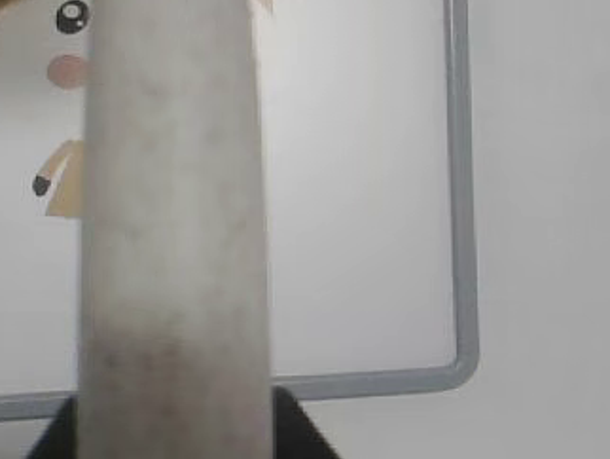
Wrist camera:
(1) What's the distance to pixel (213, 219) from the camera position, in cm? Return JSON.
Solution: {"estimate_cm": 7.7}
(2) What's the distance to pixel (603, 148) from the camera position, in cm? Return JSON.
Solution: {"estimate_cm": 32.2}
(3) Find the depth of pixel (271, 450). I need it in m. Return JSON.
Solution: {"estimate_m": 0.095}
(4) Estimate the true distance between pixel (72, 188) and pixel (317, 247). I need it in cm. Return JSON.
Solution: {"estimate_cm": 7.9}
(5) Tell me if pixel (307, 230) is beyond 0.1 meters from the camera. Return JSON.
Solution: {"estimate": true}
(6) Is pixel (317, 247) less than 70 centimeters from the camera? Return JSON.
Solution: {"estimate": true}
